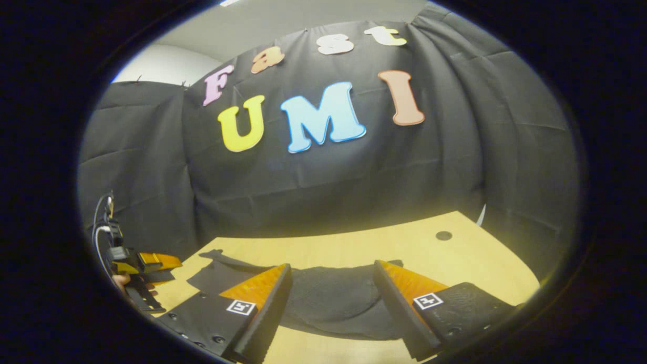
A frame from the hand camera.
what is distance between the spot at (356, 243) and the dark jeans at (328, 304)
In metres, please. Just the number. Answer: 0.274
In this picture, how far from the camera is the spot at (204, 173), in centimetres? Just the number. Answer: 94.1
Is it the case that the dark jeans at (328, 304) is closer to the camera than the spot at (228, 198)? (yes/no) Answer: yes
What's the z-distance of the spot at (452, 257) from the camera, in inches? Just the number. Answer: 11.2
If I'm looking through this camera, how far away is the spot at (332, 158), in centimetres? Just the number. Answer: 69.6
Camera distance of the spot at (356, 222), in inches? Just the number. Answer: 28.5
